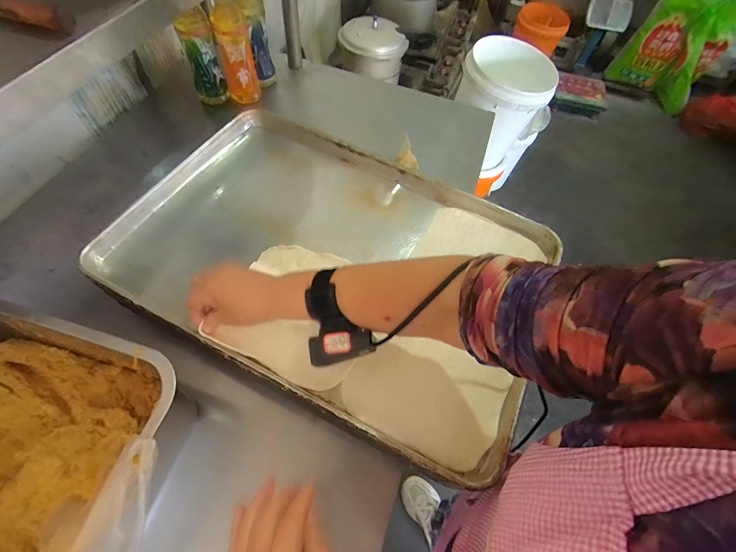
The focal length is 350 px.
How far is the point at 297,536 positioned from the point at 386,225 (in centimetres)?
42.4

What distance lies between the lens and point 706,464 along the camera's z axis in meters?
0.161

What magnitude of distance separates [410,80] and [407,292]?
1.547m

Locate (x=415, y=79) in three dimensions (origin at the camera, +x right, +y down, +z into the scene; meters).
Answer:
(0.220, -0.900, 1.597)

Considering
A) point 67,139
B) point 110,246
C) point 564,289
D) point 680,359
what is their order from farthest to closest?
point 67,139
point 110,246
point 564,289
point 680,359

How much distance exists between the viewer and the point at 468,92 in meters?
1.167

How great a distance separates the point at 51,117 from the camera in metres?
0.694

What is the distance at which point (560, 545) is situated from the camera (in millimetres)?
220

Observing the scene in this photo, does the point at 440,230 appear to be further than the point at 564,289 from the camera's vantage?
Yes

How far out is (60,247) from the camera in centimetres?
61.6

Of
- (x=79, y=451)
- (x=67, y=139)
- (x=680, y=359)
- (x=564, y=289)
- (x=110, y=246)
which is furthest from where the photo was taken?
(x=67, y=139)

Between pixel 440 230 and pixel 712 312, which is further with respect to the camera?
pixel 440 230

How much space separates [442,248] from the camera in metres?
0.560

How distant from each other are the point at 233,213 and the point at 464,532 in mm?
536

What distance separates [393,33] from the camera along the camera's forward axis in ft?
4.612

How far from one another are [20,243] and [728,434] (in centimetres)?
89.3

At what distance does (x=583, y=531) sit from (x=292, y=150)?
24.88 inches

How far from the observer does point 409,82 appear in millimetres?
1612

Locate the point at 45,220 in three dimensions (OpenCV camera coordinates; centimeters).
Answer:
(-57.5, -9.9, 63.3)

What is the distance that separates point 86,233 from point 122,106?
369 mm

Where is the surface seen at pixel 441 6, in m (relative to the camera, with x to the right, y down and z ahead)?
(0.410, -1.501, 1.940)

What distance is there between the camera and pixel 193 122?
0.854 meters

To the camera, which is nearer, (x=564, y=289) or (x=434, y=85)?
(x=564, y=289)
